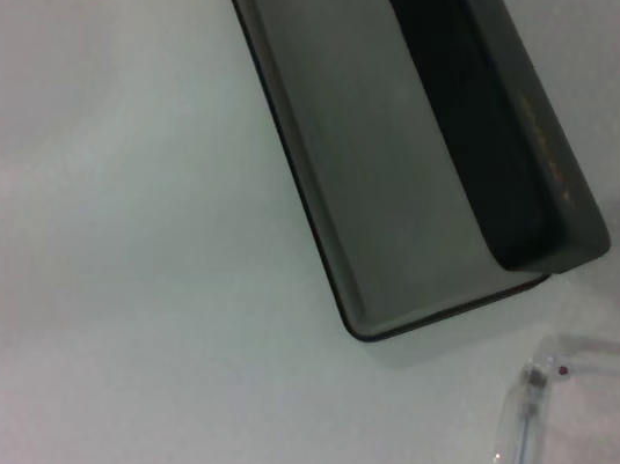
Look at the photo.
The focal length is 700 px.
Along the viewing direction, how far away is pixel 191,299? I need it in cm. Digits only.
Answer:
25
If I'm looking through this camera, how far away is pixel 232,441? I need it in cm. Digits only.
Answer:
23
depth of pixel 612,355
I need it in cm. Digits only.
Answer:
23
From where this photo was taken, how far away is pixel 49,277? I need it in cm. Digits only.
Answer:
25
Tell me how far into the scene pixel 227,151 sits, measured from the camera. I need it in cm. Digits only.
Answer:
26
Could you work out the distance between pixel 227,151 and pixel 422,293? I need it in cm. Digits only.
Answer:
9
